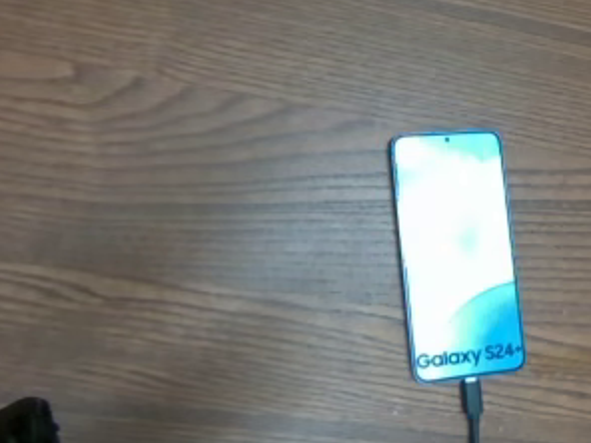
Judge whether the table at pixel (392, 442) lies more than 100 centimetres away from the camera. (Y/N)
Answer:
N
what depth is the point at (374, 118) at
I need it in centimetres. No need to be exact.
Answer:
42 centimetres
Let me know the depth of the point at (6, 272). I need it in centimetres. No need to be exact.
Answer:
39 centimetres
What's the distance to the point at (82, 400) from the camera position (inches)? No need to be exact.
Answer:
15 inches
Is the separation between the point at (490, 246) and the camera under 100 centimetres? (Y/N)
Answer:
Y
